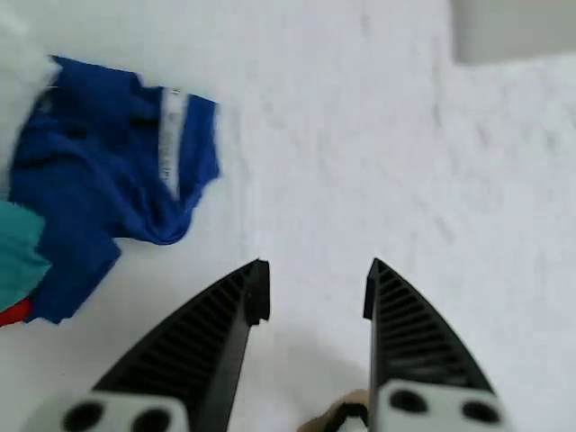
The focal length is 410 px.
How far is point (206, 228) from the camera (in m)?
0.252
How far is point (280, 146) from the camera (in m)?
0.236
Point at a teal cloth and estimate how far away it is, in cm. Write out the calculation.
Location: (22, 267)
Edge pixels: (25, 208), (25, 297)
Apparent size = 297 − 208 = 89 px
Physical size ≈ 5.3 cm
Depth = focal length × physical size / apparent size = 410 × 5.3 / 89 = 24.4 cm
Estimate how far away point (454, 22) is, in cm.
21.2
